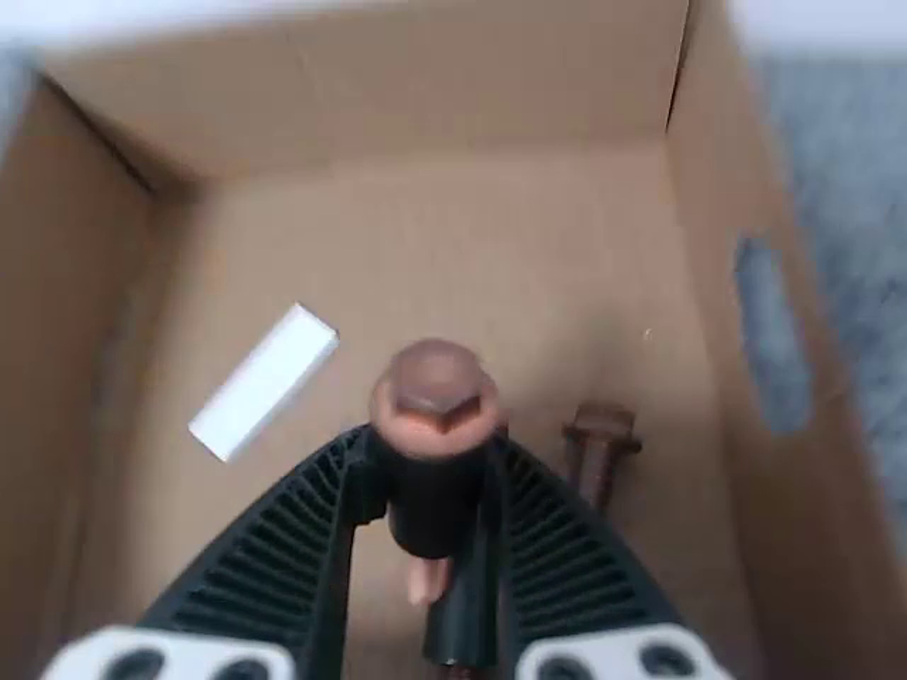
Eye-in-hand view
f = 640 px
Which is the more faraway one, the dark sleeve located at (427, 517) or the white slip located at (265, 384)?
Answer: the white slip
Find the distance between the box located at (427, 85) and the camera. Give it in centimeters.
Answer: 20.1 centimeters
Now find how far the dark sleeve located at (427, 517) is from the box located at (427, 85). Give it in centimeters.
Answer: 13.9 centimeters
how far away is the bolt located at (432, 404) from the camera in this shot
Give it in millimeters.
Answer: 102 millimeters
